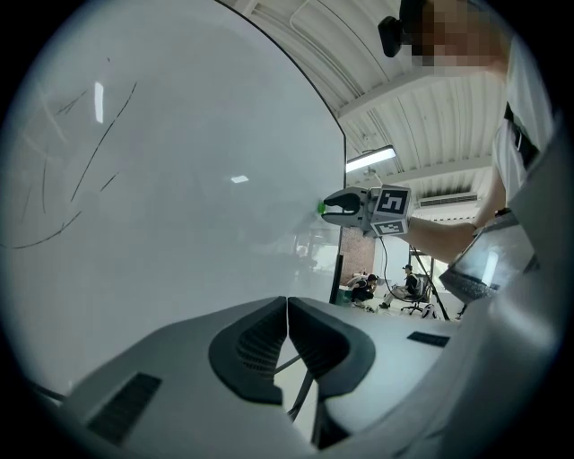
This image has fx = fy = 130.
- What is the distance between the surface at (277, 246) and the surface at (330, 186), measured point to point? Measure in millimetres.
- 287 millimetres
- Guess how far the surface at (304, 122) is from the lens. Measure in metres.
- 0.308 metres
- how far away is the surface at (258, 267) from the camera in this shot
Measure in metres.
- 0.215 metres
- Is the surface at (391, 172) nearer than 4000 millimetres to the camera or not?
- yes
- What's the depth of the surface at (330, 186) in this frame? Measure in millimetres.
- 413 millimetres
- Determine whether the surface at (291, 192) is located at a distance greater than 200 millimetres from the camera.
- yes
